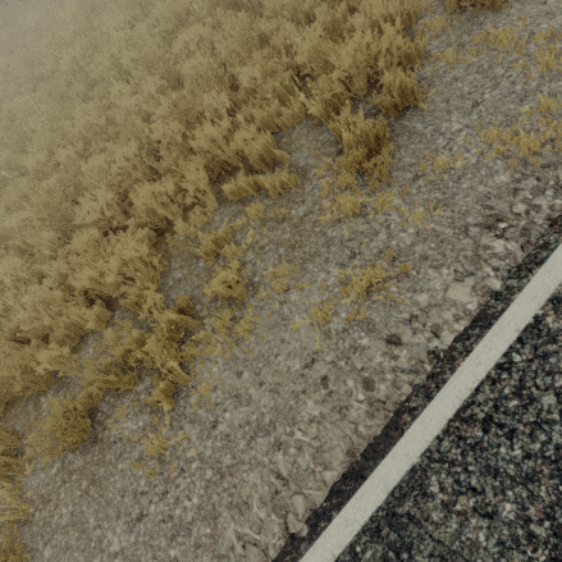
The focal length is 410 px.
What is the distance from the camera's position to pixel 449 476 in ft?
8.25

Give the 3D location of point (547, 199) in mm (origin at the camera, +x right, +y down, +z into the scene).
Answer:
(2152, -652, 3335)

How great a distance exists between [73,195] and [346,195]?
14.6ft

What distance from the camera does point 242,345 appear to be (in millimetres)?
3910

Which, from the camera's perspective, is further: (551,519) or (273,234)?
(273,234)

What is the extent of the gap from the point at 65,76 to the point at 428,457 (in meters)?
10.3

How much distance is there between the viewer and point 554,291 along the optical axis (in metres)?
2.83

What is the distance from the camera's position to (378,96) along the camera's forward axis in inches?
173

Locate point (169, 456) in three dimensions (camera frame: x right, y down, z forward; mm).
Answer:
(-1005, 1595, 3632)

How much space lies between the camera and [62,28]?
10.7 meters

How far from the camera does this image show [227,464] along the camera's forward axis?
3365 mm

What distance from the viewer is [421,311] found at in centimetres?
330

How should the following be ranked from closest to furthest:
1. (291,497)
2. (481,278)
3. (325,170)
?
(291,497), (481,278), (325,170)

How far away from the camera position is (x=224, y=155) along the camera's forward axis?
538cm

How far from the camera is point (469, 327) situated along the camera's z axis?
10.0ft

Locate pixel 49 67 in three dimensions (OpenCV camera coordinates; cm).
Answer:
(-524, -481, 958)

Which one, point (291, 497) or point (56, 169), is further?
point (56, 169)

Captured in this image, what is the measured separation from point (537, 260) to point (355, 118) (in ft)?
7.74

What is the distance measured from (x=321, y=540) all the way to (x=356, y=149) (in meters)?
3.58

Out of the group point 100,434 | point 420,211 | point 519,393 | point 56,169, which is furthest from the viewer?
point 56,169

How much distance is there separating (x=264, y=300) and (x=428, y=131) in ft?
7.91

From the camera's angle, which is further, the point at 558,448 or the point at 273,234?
the point at 273,234

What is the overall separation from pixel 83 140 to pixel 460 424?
7.33 m
